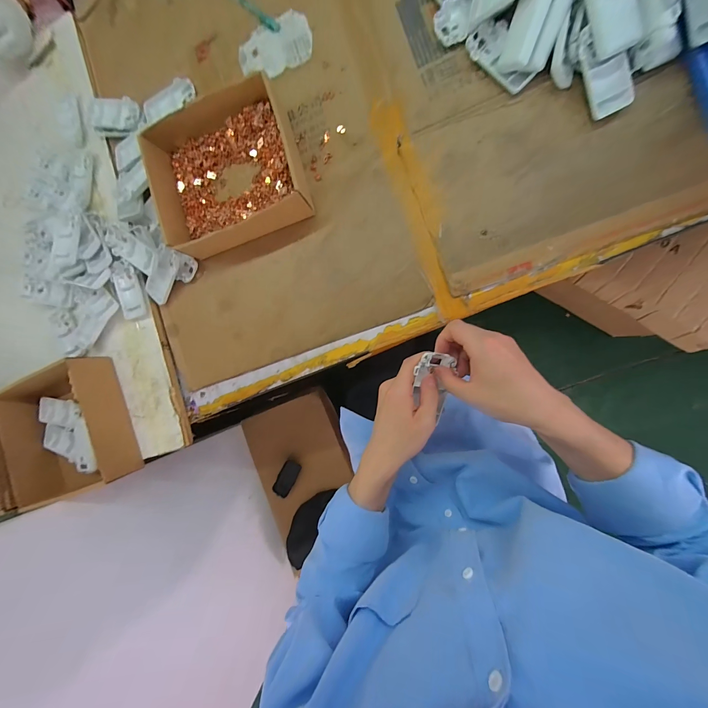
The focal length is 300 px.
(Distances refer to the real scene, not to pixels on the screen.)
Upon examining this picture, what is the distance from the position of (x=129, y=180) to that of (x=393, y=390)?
54.8 cm

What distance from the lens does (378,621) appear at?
0.949 feet

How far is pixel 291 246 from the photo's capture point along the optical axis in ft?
1.541

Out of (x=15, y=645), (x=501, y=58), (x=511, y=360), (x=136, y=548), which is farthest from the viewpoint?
(x=136, y=548)

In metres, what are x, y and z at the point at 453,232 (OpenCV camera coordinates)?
(0.136, -0.165, 0.412)

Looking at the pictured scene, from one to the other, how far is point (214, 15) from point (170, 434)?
2.188 feet

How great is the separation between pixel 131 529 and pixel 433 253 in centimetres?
74.3

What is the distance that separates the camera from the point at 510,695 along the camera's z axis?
182mm

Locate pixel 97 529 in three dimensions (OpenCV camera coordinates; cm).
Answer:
(-45.5, 31.2, 53.9)

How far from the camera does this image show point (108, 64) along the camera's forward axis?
527 mm

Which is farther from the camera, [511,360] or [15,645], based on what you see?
[15,645]

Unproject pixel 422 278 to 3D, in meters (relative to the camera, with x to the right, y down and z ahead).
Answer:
(0.095, -0.106, 0.424)

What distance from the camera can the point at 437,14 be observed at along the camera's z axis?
39.2 cm

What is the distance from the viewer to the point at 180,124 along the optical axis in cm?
43.8

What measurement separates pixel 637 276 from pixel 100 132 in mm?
1135

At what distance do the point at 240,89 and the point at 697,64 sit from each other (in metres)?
0.547

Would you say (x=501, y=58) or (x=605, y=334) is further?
(x=605, y=334)

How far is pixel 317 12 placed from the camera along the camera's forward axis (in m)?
0.443

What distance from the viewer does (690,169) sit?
357 millimetres

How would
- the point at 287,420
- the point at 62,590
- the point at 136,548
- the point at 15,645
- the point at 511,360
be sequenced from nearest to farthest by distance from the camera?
the point at 511,360, the point at 15,645, the point at 62,590, the point at 136,548, the point at 287,420

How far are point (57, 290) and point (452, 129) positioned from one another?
688mm

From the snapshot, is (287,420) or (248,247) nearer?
(248,247)

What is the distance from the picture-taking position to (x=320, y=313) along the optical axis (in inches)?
18.07
